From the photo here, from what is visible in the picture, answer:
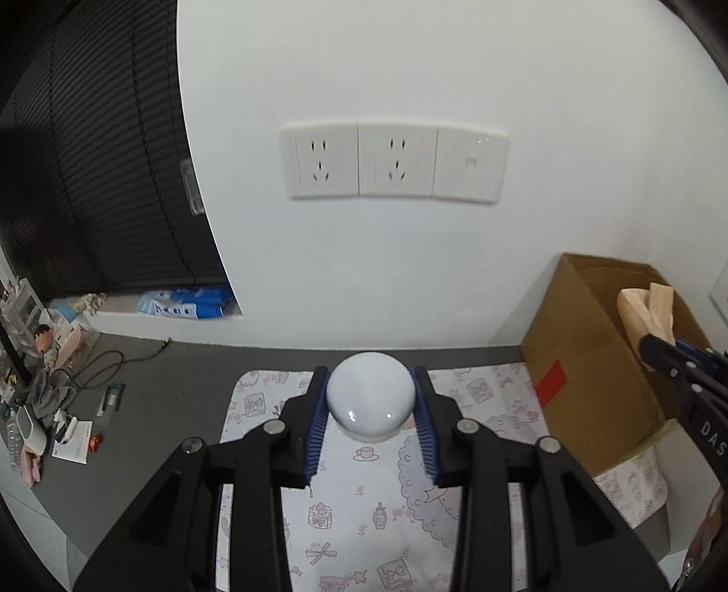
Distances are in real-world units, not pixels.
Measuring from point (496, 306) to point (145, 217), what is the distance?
24.41 inches

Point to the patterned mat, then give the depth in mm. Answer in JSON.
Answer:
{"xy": [364, 515], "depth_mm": 286}

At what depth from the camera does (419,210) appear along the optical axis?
31.9 centimetres

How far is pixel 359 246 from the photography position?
0.35 metres

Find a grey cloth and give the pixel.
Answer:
[55, 410]

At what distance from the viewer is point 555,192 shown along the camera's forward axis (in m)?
0.29

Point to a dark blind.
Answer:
[91, 160]

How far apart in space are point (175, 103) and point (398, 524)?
624mm

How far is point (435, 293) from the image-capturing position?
0.41 m

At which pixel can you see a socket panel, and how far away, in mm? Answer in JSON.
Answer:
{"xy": [394, 166], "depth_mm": 280}

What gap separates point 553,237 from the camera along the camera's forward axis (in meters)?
0.33

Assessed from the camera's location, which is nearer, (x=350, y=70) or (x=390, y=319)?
(x=350, y=70)

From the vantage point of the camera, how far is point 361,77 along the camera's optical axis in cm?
21.4

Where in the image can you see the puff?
(646, 310)

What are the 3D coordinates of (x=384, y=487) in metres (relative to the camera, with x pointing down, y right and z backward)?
(0.251, 0.018, -0.317)

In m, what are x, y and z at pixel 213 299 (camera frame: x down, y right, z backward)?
(-0.003, -0.275, -0.433)

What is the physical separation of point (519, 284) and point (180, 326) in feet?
2.05

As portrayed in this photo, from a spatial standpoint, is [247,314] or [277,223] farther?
[247,314]

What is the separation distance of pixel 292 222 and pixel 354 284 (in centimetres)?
12.6

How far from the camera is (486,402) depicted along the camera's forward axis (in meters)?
0.41

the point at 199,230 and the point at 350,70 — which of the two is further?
the point at 199,230

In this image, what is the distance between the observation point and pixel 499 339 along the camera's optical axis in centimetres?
48.1
